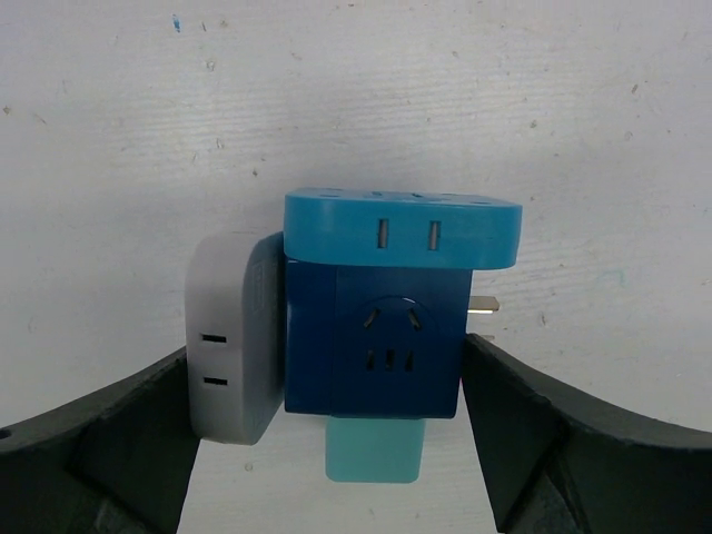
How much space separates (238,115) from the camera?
0.579ft

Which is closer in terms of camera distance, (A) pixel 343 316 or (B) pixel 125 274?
(A) pixel 343 316

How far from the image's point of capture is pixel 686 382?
212 millimetres

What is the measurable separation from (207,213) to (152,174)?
2.7 centimetres

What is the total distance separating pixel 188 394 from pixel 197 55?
131 mm

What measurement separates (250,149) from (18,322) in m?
0.13

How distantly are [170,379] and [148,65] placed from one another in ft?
0.43

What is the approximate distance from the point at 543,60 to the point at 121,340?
0.722 feet

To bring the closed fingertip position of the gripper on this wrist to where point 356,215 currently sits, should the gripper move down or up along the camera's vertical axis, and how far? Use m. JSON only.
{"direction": "up", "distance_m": 0.039}

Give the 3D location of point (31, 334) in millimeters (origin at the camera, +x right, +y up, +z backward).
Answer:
(-151, -29, -196)

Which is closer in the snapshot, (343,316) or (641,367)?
(343,316)

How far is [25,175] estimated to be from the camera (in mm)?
179

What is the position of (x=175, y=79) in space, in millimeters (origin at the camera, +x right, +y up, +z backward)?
(-75, 77, -173)

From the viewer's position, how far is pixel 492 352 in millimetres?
124

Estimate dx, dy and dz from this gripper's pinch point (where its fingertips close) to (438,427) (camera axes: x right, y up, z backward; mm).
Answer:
(45, -53, -65)

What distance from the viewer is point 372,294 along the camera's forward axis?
12.9 cm

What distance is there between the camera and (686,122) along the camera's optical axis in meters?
0.18

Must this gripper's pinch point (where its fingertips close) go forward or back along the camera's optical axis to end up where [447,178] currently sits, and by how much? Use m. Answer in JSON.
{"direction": "forward", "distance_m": 0.037}

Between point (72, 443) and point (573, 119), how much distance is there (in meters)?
0.20

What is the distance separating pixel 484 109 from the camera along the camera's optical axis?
0.18 meters

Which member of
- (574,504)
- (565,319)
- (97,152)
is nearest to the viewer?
(574,504)

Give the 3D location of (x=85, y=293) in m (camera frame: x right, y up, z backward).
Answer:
(-0.124, -0.010, -0.192)

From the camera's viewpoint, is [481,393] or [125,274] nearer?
[481,393]

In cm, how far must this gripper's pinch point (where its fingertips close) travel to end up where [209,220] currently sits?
8.3

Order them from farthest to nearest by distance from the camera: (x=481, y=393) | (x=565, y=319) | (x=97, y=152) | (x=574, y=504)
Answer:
(x=565, y=319) → (x=97, y=152) → (x=481, y=393) → (x=574, y=504)

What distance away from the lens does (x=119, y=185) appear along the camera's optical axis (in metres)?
0.18

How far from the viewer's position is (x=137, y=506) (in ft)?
0.30
